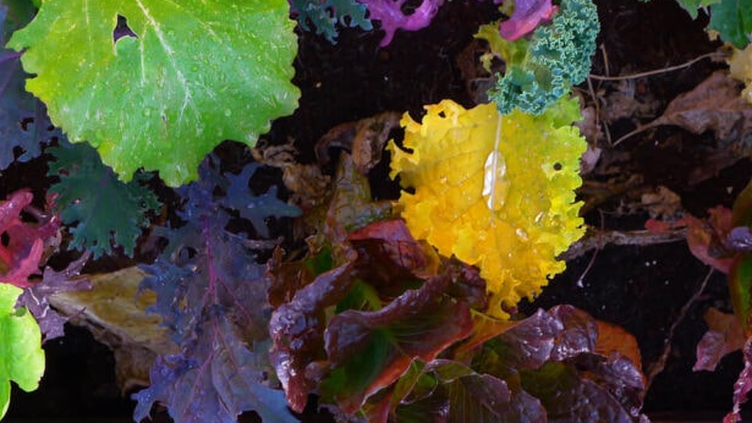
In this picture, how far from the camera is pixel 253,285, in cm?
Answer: It's 94.0cm away.
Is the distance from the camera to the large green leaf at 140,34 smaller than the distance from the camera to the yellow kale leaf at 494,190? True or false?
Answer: true
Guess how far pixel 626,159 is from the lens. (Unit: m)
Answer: I'd say 1.098m.
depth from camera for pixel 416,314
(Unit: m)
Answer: The camera is 0.876m from pixel 416,314.
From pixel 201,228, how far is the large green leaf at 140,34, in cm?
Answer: They're about 17.1cm apart.
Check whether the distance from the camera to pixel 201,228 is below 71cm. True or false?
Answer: false
